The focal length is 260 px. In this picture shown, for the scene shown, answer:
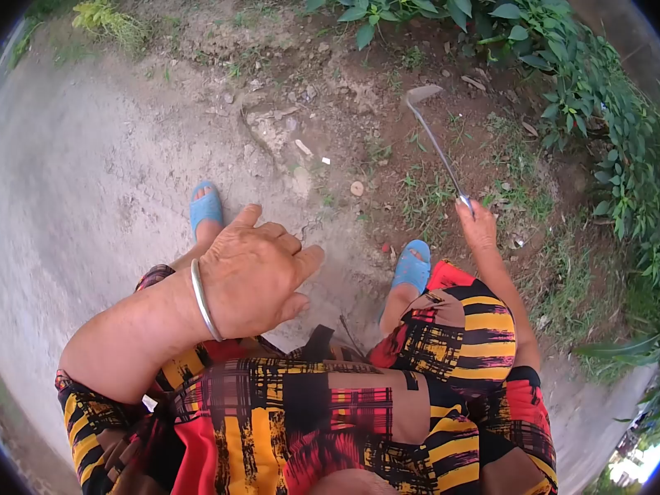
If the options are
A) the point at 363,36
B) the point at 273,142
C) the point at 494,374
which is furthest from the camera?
the point at 273,142

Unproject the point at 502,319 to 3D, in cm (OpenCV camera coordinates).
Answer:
(17.7, 7.4, 21.0)

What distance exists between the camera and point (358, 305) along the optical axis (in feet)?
2.112

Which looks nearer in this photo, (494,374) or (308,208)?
(494,374)

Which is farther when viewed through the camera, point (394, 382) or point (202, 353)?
point (202, 353)

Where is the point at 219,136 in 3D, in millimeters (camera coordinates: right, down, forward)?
(-289, -291, 574)

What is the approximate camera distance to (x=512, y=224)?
55.0 centimetres

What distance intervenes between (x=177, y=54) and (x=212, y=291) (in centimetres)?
81.2

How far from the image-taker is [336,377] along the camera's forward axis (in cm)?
21.2

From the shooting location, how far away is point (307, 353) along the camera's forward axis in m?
0.344

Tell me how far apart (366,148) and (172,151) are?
52.8 centimetres

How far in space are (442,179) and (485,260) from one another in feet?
0.843

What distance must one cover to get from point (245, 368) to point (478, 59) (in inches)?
35.34

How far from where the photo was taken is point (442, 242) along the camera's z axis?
2.041 ft

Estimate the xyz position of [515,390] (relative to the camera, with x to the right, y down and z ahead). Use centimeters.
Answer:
(19.4, 14.9, 18.1)

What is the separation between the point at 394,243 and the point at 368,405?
1.580 feet

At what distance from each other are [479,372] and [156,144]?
85.7 cm

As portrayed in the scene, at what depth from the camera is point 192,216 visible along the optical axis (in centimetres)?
56.1

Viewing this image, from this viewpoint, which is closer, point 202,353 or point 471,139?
point 202,353

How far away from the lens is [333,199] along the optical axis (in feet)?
1.972

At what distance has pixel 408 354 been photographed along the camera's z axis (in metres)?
0.267

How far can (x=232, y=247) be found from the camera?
7.42 inches

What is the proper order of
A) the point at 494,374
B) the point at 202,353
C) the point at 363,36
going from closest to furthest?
1. the point at 494,374
2. the point at 202,353
3. the point at 363,36
